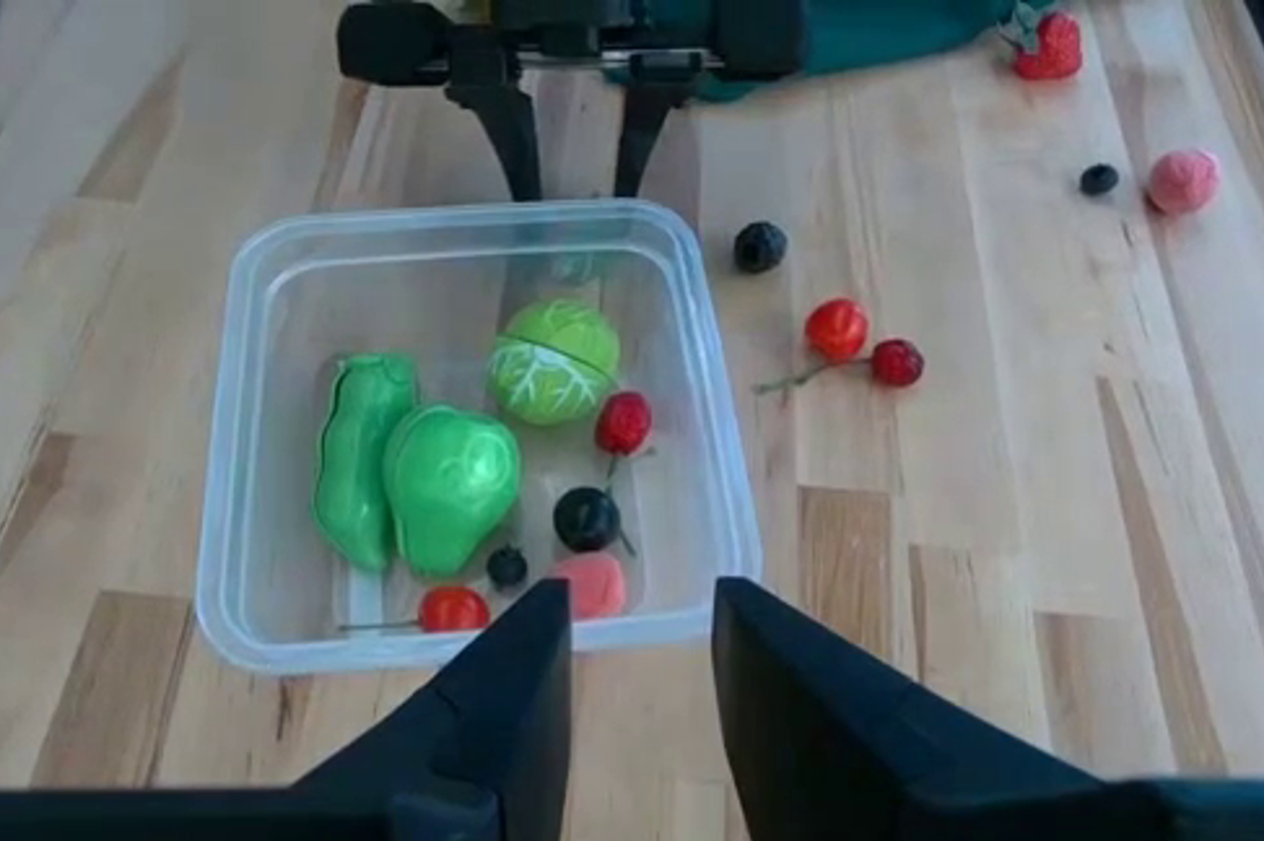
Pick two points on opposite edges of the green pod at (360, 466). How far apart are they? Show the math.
Physical span ≈ 7.9 cm
Edges: (345, 557), (379, 355)
Apparent span = √((379 − 345)² + (557 − 355)²) = 205 px
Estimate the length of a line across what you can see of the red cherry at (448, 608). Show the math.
Physical span ≈ 2.4 cm
Edges: (419, 608), (486, 608)
Apparent span = 486 − 419 = 67 px
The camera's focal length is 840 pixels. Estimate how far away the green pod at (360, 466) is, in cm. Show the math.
Distance = focal length × physical span / apparent span = 840 × 7.9 / 205 = 32.4 cm
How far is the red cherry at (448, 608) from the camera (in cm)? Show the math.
Distance = focal length × physical span / apparent span = 840 × 2.4 / 67 = 30.1 cm
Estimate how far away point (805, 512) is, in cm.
34.3
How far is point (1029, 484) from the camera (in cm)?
35.1
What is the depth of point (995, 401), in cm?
36.9
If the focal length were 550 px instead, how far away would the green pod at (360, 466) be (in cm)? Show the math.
Distance = focal length × physical span / apparent span = 550 × 7.9 / 205 = 21.2 cm
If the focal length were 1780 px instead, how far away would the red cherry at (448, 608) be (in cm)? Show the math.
Distance = focal length × physical span / apparent span = 1780 × 2.4 / 67 = 63.8 cm
